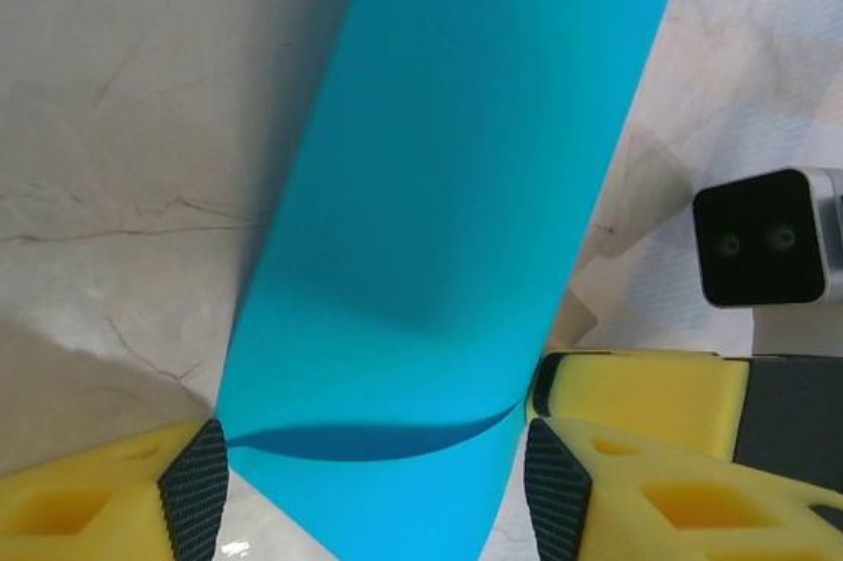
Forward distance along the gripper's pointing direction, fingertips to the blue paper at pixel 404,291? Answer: 1.9cm.
